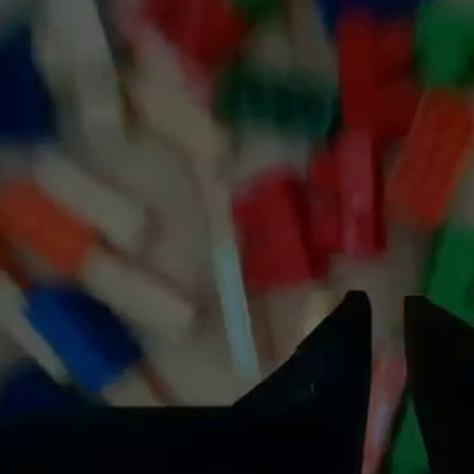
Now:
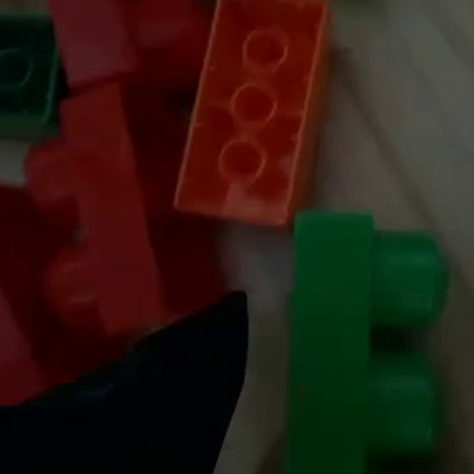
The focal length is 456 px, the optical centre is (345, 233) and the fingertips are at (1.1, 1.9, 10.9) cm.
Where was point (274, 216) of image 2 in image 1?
[433, 215]
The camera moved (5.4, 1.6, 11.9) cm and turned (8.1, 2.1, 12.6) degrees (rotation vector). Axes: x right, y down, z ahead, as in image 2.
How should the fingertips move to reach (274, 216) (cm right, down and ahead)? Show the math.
In image 1: (433, 215)
Lens distortion: small
Corrected for the turn = (433, 215) rotated by (-8.1, -2.1, -12.6) degrees = (417, 262)
Disparity in x = 417 - 274 = 143 px
Pixels from centre = 417 - 345 = 72 px
Depth = (focal length · move right - pixels from centre · move ahead) / disparity = (456 · 5.4 - 72 · 11.9) / 143 = (2462.4 - 856.8) / 143 = 1605.6 / 143 = 11.2 cm
Right of the camera = (x - centre x) · depth / focal length = (274 - 345) · 11.2 / 456 = -1.7 cm
Down from the camera = (y - centre y) · depth / focal length = (216 - 233) · 11.2 / 456 = -0.4 cm
From the fingertips = (right, down, depth) - fingertips = (-1.7, -0.4, 11.2) - (1.1, 1.9, 10.9) = (-2.8, -2.3, 0.3) cm
Between the fingers? no
